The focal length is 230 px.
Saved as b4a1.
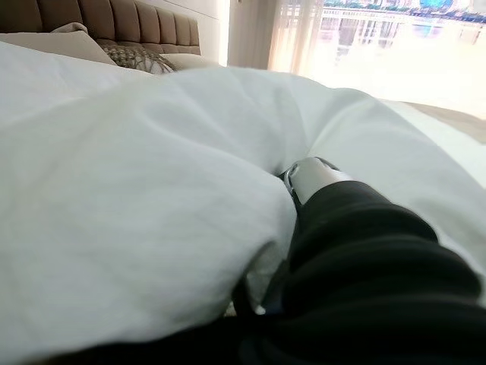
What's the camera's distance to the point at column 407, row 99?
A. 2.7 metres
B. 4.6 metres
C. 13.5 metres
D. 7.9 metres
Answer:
A. 2.7 metres
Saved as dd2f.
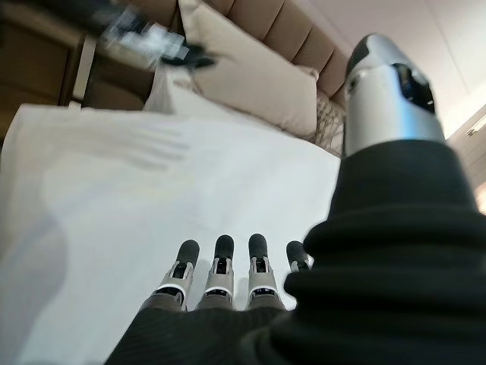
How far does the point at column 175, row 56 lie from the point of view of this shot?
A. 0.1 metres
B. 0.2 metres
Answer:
B. 0.2 metres
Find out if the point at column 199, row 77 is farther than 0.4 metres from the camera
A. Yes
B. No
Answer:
A. Yes
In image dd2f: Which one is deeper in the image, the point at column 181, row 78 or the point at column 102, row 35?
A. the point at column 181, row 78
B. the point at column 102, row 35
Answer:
A. the point at column 181, row 78
